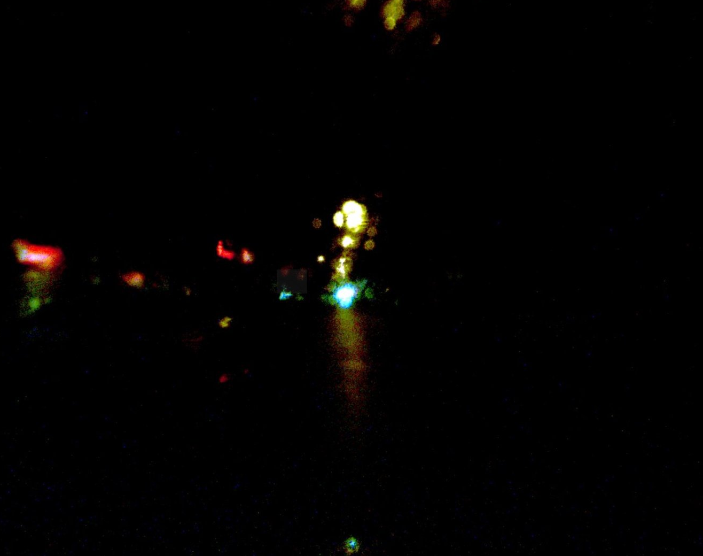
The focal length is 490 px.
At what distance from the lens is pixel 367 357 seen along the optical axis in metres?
11.9

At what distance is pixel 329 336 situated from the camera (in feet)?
56.7

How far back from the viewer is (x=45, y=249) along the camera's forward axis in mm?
17386

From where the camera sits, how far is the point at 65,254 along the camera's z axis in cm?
1856
